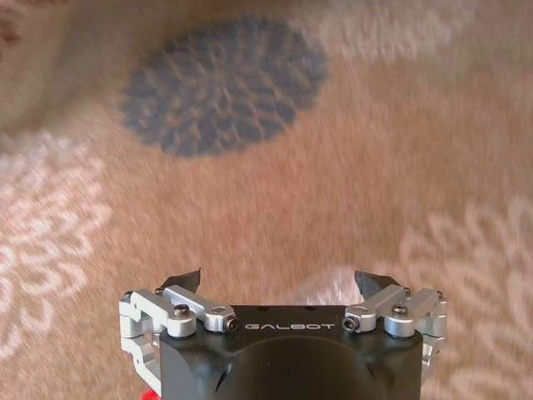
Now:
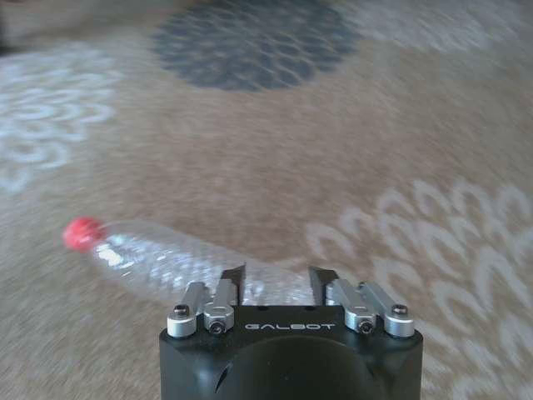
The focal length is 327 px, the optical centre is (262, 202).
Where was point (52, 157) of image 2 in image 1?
[68, 281]
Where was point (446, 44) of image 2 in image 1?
[414, 47]
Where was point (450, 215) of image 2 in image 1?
[471, 246]
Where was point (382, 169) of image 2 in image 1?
[394, 210]
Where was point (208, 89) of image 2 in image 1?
[197, 159]
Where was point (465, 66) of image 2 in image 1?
[438, 70]
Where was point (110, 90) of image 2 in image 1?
[98, 184]
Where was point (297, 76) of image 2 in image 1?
[281, 121]
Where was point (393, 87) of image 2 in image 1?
[377, 111]
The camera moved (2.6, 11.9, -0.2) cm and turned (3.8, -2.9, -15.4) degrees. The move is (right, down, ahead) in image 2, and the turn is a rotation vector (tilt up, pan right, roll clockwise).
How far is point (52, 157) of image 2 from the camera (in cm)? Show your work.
Match in image 1: (68, 281)
Lens distortion: small
With the camera's turn undone = (68, 281) rotated by (-3.8, 2.9, 15.4) degrees = (71, 250)
Shift in y = 250 − 157 = 93 px
Pixels from centre = 250 − 202 = 48 px
Depth = (focal length × move down − pixels from centre × move ahead) / shift = (327 × 11.9 − 48 × (-0.2)) / 93 = (3891.3 − (-9.6)) / 93 = 3900.9 / 93 = 41.9 cm
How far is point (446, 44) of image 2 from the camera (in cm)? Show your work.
Match in image 1: (414, 47)
Lens distortion: small
With the camera's turn undone = (414, 47) rotated by (-3.8, 2.9, 15.4) degrees = (464, 116)
Shift in y = 116 − 44 = 72 px
Pixels from centre = 116 − 202 = -86 px
Depth = (focal length × move down − pixels from centre × move ahead) / shift = (327 × 11.9 − (-86) × (-0.2)) / 72 = (3891.3 − 17.2) / 72 = 3874.1 / 72 = 53.8 cm
